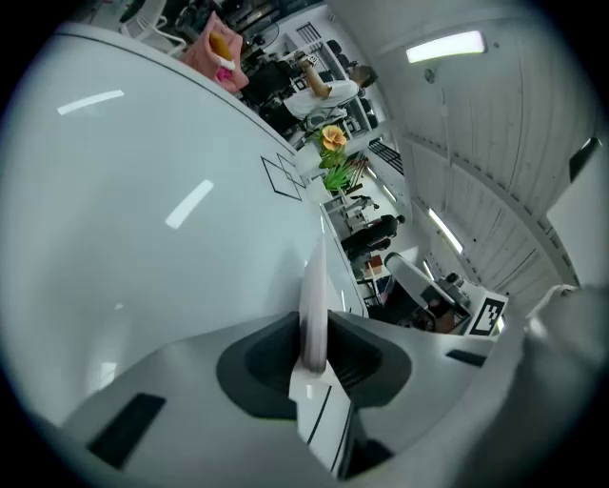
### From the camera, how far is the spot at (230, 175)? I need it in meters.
The spot at (230, 175) has a depth from the camera of 0.124m.

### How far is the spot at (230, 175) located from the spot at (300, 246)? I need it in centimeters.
The segment joining the spot at (230, 175) and the spot at (300, 246) has a length of 12.3cm.

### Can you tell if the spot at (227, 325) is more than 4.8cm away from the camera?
Yes

